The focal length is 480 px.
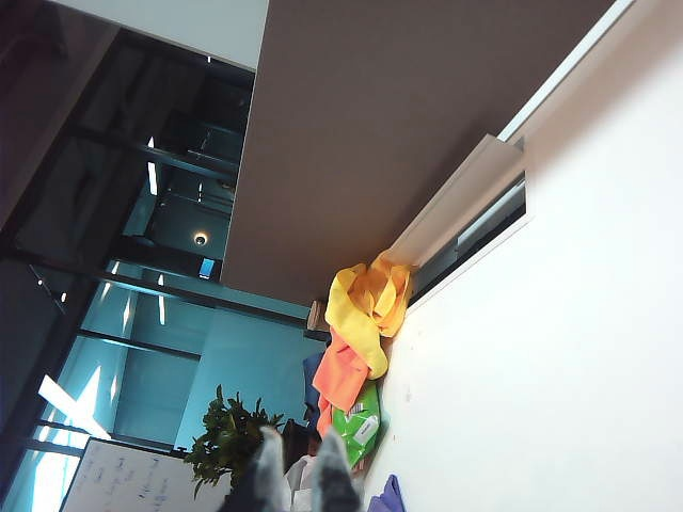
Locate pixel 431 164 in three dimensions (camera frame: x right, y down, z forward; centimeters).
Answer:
(12.2, -13.0, 70.3)

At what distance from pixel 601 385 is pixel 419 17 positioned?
1.275 ft

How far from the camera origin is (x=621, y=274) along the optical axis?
39.5cm

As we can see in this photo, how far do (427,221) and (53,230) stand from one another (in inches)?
155.01

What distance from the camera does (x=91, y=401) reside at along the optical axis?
383.2 centimetres

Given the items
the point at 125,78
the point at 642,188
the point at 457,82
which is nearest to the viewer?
the point at 642,188

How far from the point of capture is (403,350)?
822 millimetres

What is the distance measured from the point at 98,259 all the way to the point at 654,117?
5.055 m

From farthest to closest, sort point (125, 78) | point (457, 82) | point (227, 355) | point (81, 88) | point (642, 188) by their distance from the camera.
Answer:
1. point (125, 78)
2. point (81, 88)
3. point (227, 355)
4. point (457, 82)
5. point (642, 188)

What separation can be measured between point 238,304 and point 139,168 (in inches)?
100.70

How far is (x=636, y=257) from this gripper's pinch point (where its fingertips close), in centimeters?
37.5

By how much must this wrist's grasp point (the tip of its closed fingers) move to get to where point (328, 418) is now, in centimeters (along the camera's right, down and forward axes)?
(-2.7, 26.3, 79.4)

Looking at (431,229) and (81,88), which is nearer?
(431,229)

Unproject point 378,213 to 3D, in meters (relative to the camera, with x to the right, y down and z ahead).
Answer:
(0.053, -0.070, 0.832)

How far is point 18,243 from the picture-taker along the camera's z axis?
339.3 centimetres

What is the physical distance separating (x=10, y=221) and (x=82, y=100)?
41.32 inches

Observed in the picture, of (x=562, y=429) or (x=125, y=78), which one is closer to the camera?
(x=562, y=429)

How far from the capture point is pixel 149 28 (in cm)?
200.0

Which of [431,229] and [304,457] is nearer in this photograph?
[431,229]

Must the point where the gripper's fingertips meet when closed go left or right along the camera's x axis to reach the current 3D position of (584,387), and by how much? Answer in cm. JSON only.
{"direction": "right", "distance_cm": 20.3}

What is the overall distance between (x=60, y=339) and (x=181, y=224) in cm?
158.7

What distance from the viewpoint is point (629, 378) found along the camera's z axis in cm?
36.0

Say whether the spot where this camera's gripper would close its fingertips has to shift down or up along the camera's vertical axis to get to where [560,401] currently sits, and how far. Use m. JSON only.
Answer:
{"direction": "down", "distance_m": 0.091}

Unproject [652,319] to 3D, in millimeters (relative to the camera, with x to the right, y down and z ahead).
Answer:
(221, 47, 354)

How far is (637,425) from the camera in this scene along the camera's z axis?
342 mm

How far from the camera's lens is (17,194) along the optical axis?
3.170 m

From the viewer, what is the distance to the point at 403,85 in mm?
583
